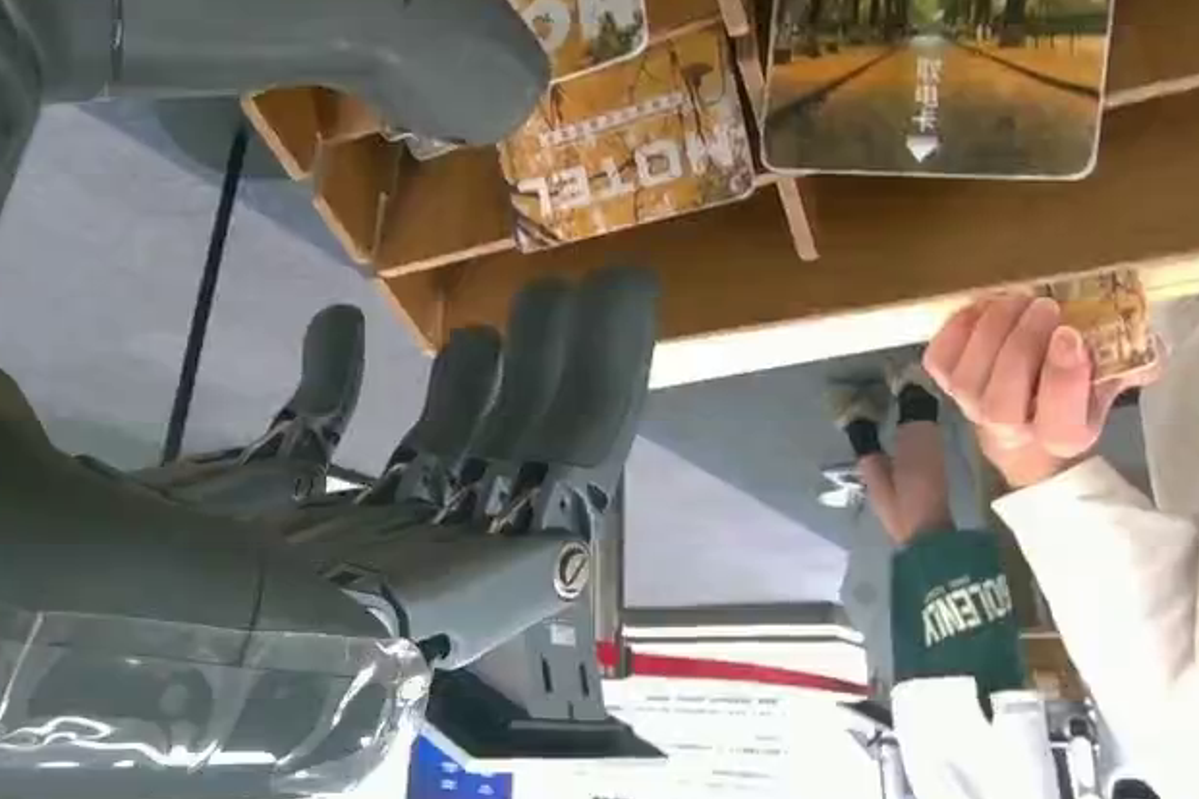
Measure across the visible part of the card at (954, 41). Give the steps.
Real span ≈ 5.4 cm
Edge pixels: (771, 37), (1107, 46)
Span in the image = √((1107 - 771)² + (46 - 37)²) = 336 px
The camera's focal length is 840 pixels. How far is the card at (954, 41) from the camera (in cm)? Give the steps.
Depth = focal length × real span / span in the image = 840 × 5.4 / 336 = 13.5 cm
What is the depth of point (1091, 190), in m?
0.159
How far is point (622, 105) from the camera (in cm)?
17.1
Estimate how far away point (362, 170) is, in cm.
20.7
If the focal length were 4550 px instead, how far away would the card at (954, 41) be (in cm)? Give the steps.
Depth = focal length × real span / span in the image = 4550 × 5.4 / 336 = 73.1 cm
